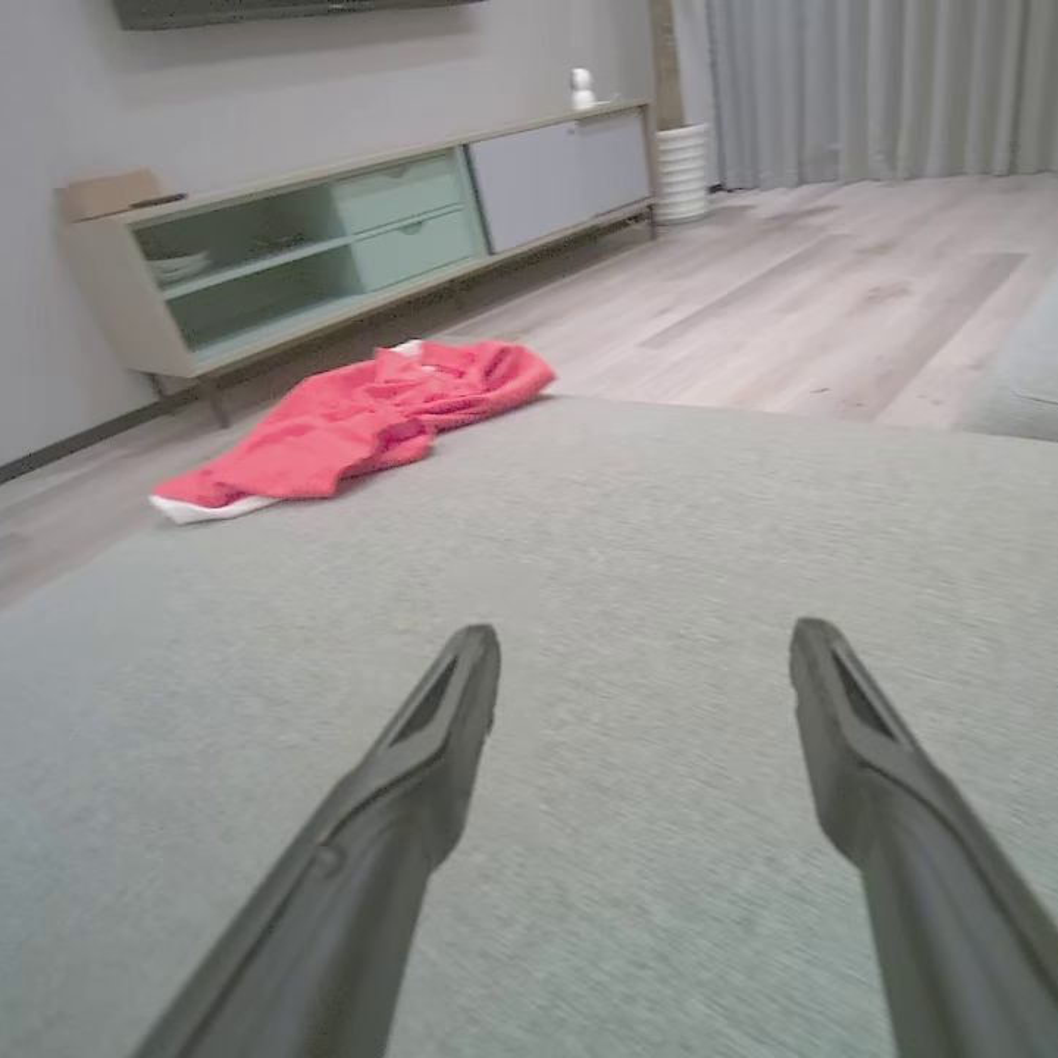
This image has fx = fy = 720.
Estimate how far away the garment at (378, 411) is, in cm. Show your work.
Actual size ≈ 28.0 cm
Edge pixels: (155, 506), (526, 350)
Apparent size = sqrt((526 - 155)^2 + (506 - 350)^2) = 402 px
Depth = focal length * actual size / apparent size = 720 * 28.0 / 402 = 50.1 cm
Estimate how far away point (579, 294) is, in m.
2.381
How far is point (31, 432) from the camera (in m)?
1.745
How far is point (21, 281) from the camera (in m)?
1.649
